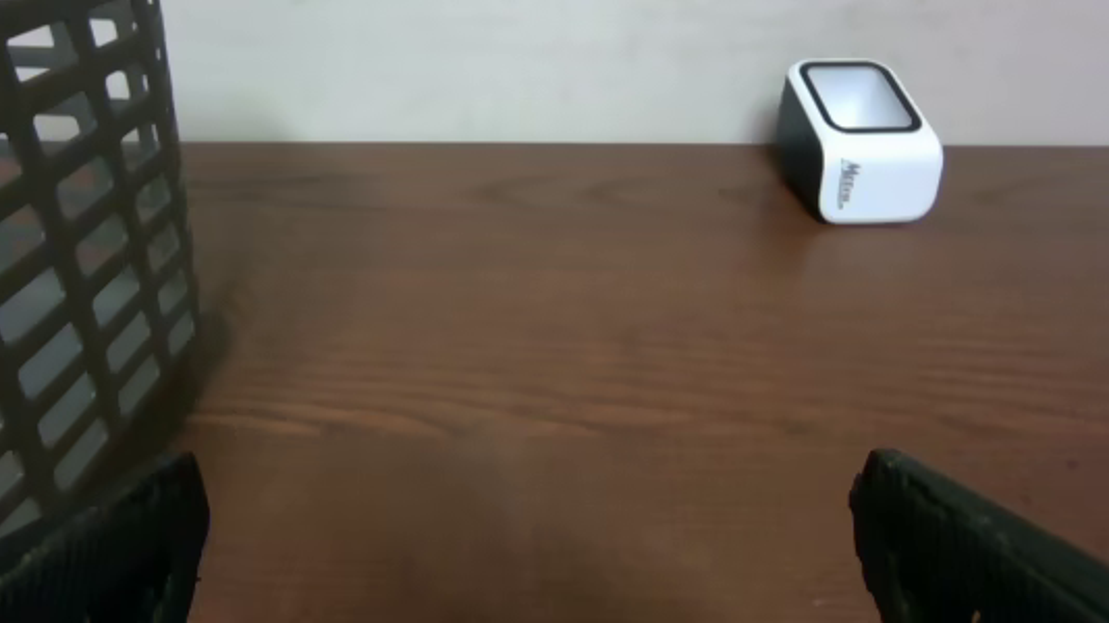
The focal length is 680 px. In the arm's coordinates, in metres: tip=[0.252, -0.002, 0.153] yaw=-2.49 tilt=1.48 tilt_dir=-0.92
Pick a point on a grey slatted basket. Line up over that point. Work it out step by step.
Grey slatted basket: at (28, 314)
Spot straight below the gripper: below the picture
Offset right in the picture ≈ -0.155 m
Offset up in the picture ≈ 0.104 m
Picture right, in the arm's axes = (cos(yaw), sin(yaw)) = (cos(-2.49), sin(-2.49)) = (-0.795, -0.606)
Picture up, in the arm's axes = (-sin(yaw), cos(yaw)) = (0.606, -0.795)
Move = offset right × picture right + offset up × picture up = -0.155 × (-0.795, -0.606) + 0.104 × (0.606, -0.795) = (0.186, 0.011) m
Goal = tip + move = (0.252, -0.002) + (0.186, 0.011) = (0.438, 0.009) m
Distance to move = √(0.186² + 0.011²) = 0.186 m
Lined up before moving (within 0.02 m)? 0.186 ≥ 0.02, so no
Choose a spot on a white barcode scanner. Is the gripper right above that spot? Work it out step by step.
White barcode scanner: at (858, 142)
Spot straight below the gripper: below the picture
Offset right in the picture ≈ 0.232 m
Offset up in the picture ≈ 0.372 m
Picture right, in the arm's axes = (cos(yaw), sin(yaw)) = (cos(-2.49), sin(-2.49)) = (-0.795, -0.606)
Picture up, in the arm's axes = (-sin(yaw), cos(yaw)) = (0.606, -0.795)
Move = offset right × picture right + offset up × picture up = 0.232 × (-0.795, -0.606) + 0.372 × (0.606, -0.795) = (0.041, -0.436) m
Goal = tip + move = (0.252, -0.002) + (0.041, -0.436) = (0.293, -0.438) m
Distance to move = √(0.041² + (-0.436)²) = 0.438 m
Lined up (within 0.02 m)? 0.438 ≥ 0.02, so no
